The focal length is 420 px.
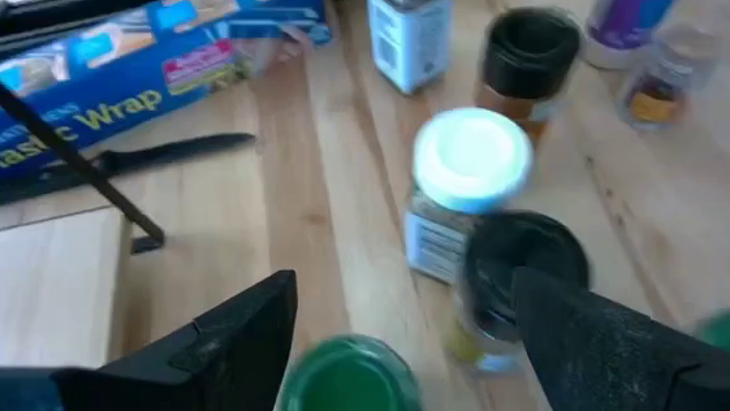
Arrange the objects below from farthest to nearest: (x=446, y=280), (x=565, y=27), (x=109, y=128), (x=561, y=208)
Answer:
(x=109, y=128)
(x=561, y=208)
(x=446, y=280)
(x=565, y=27)

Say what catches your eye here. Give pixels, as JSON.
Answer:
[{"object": "green-lidded jar", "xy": [348, 390]}]

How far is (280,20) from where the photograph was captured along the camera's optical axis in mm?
333

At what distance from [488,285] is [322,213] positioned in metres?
0.159

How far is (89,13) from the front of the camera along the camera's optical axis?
0.415 meters

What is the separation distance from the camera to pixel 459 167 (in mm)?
165

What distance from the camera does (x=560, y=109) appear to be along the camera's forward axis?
0.311 meters

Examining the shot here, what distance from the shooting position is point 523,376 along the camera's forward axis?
22.3 centimetres

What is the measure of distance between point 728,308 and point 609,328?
0.751 ft

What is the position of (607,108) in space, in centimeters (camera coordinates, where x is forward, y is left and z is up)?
(30.7, -17.6, 7.1)

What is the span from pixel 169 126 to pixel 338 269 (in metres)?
0.191

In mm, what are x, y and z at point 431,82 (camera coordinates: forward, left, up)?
(337, -53, 98)

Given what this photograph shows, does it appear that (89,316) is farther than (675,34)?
No

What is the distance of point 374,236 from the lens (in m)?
0.273

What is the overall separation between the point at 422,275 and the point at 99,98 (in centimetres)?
27.0

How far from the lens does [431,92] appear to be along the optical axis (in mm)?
331

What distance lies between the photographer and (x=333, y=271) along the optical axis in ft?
0.864

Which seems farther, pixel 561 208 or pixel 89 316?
pixel 561 208
